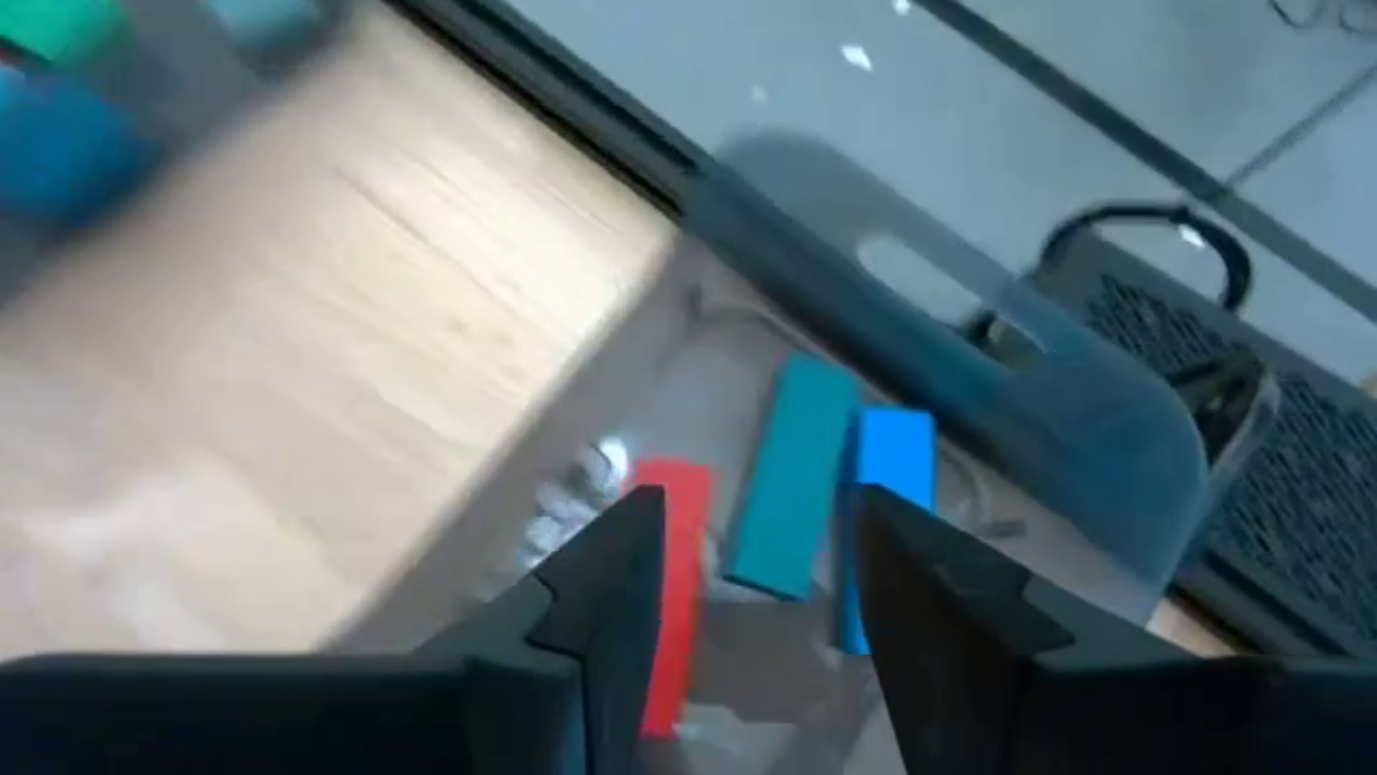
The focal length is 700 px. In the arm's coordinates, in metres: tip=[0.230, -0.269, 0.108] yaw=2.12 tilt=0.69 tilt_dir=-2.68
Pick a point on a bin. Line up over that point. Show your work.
Bin: at (1012, 410)
Going straight down, the gripper lands at: (701, 563)
Offset right in the picture: about 0.090 m
Offset up in the picture: about 0.043 m
Picture right, in the arm's axes = (cos(yaw), sin(yaw)) = (cos(2.12), sin(2.12)) = (-0.522, 0.853)
Picture up, in the arm's axes = (-sin(yaw), cos(yaw)) = (-0.853, -0.522)
Move = offset right * picture right + offset up * picture up = 0.090 * (-0.522, 0.853) + 0.043 * (-0.853, -0.522) = (-0.084, 0.054) m
New position = tip + move = (0.230, -0.269) + (-0.084, 0.054) = (0.146, -0.215) m
Distance to move = sqrt((-0.084)^2 + 0.054^2) = 0.100 m
Lined up before the move (within 0.02 m)? 0.100 >= 0.02, so no
